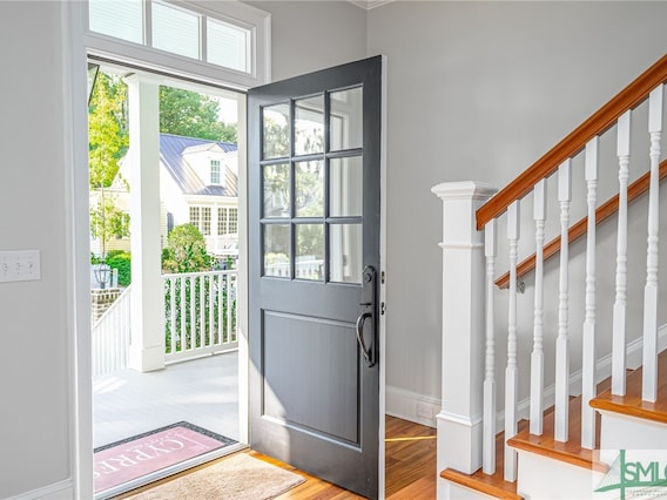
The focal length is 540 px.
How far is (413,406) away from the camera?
3.58 m

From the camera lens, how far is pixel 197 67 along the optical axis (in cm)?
279

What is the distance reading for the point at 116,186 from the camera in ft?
32.6

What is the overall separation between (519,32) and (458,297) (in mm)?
1811

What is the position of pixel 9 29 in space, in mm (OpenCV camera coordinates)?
(-1259, -857, 2110)

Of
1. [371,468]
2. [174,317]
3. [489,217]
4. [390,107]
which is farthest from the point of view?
[174,317]

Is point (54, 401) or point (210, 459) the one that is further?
point (210, 459)

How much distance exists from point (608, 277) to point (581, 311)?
227mm

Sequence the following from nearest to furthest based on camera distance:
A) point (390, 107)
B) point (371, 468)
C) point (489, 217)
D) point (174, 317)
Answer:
point (489, 217)
point (371, 468)
point (390, 107)
point (174, 317)

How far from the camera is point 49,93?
222cm

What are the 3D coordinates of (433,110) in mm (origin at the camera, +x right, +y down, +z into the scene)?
(638, -884, 3427)

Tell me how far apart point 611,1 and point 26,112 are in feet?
9.15

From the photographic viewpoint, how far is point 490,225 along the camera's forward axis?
2016mm

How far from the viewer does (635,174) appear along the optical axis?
2635 mm

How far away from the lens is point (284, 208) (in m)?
2.88

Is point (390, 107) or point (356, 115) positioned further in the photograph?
point (390, 107)

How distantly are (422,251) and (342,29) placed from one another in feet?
5.10

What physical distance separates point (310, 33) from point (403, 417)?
2.57m

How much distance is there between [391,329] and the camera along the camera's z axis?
3.71 meters

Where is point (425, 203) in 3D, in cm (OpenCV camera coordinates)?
(59, -30, 347)

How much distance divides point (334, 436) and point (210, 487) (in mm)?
663

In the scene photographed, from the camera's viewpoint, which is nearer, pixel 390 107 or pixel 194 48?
pixel 194 48

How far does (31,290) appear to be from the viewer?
2.20 m
